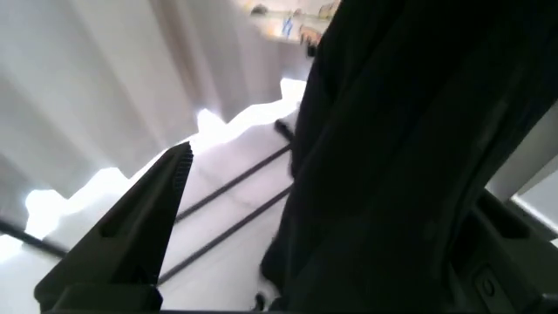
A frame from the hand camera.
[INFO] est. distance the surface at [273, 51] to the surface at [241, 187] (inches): 20.2
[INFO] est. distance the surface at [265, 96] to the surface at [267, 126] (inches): 5.6
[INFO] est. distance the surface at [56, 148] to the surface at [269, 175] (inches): 26.2
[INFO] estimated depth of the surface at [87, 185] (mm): 961
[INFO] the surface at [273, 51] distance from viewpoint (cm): 104.2
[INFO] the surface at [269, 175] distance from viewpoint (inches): 39.5
